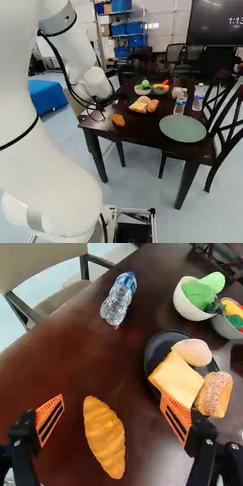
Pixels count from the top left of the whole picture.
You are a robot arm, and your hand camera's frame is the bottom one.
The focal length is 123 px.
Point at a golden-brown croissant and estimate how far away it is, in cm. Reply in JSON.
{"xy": [104, 437], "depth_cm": 20.0}
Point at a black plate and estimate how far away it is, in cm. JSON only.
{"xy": [154, 344], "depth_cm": 34.2}
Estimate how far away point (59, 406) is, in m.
0.170
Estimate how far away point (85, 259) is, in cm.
66.7
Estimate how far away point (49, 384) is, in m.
0.243
